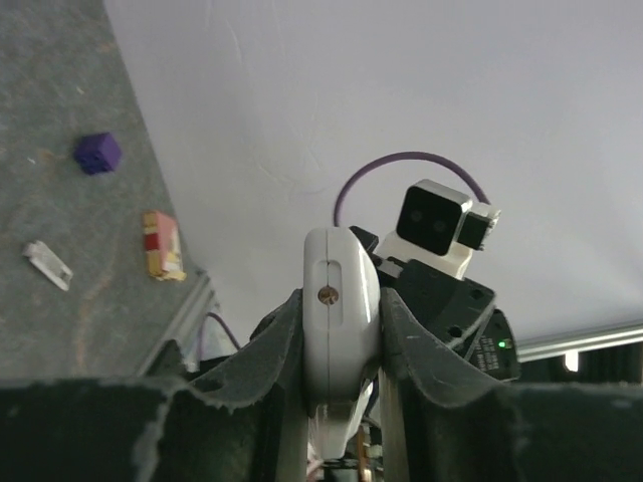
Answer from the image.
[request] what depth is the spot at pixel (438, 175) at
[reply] 0.753 metres from the camera.
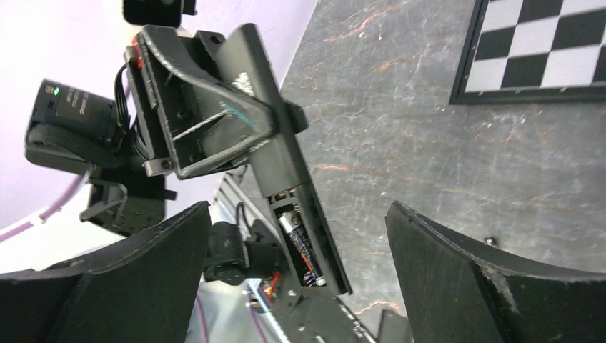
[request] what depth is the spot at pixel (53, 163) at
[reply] 0.255 metres from the camera.
